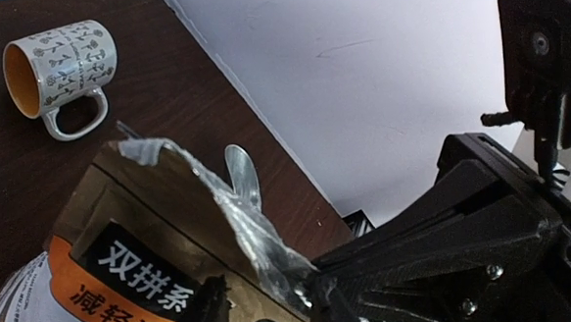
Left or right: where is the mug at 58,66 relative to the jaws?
Looks like left.

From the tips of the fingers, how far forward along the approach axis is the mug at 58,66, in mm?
221 mm forward.

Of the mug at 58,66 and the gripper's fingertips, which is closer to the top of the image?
The mug at 58,66 is closer to the top edge than the gripper's fingertips.

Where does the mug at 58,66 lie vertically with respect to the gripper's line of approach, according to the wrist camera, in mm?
You need 19 mm up.

